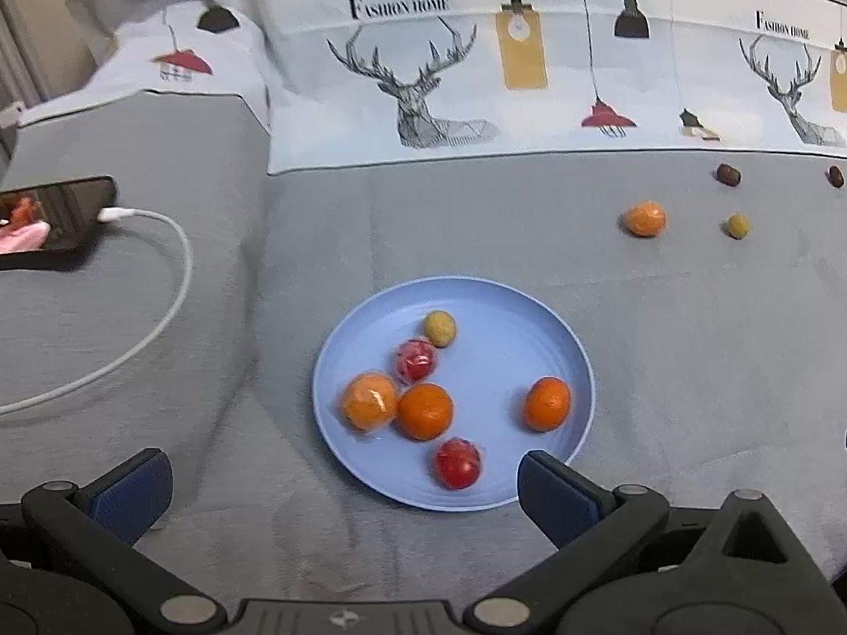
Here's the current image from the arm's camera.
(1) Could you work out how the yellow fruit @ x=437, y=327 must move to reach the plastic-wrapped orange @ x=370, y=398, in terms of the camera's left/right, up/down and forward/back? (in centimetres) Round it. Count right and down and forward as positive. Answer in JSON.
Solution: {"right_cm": -5, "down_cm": 5, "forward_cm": -5}
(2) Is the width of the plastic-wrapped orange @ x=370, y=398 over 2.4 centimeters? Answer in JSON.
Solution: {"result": true}
